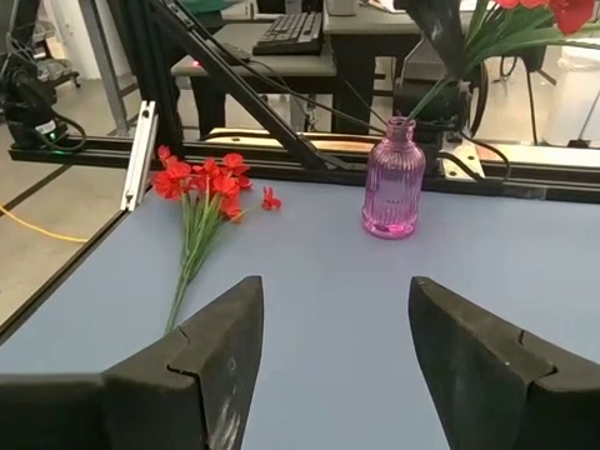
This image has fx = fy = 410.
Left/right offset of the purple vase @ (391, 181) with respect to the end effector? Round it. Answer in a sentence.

Relative to the jaws, the side-to-side position of the purple vase @ (391, 181) is 0.09 m right.

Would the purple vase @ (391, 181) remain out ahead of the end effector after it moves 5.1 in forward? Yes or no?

Yes.

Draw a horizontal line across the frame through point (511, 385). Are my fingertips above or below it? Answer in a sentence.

The fingertips appear above point (511, 385) in the frame.

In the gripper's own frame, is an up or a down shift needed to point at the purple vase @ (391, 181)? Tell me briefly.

Shift down.

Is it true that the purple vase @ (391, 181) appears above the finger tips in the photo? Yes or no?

Yes.

